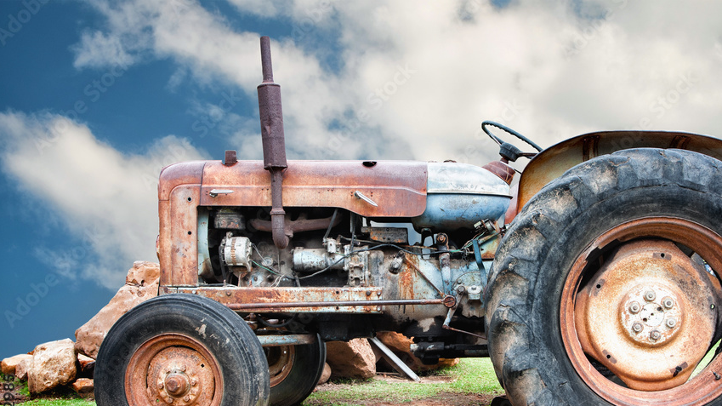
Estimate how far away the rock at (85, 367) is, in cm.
699.6
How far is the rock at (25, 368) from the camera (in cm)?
715.2
